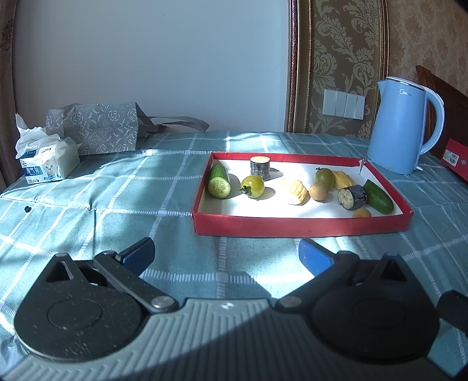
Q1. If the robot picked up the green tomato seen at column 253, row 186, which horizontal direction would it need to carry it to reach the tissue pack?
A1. left

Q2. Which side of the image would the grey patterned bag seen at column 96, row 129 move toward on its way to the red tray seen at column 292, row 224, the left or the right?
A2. right

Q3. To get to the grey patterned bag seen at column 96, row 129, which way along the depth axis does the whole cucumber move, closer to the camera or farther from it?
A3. farther

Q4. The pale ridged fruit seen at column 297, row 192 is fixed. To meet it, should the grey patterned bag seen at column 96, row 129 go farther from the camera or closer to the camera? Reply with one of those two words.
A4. closer

